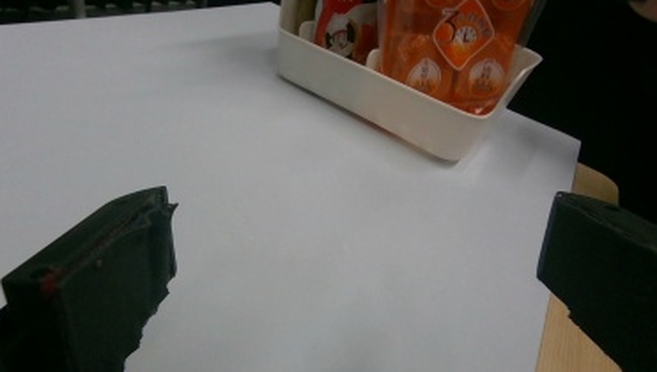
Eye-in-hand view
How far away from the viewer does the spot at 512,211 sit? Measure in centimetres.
Roughly 31.7 cm

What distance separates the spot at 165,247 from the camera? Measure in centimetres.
Roughly 7.9 cm

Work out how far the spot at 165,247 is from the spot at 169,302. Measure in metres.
Roughly 0.115 m

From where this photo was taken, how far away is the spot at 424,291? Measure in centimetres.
Roughly 22.3 cm

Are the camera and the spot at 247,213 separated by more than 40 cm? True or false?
False

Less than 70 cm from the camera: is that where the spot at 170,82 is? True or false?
True

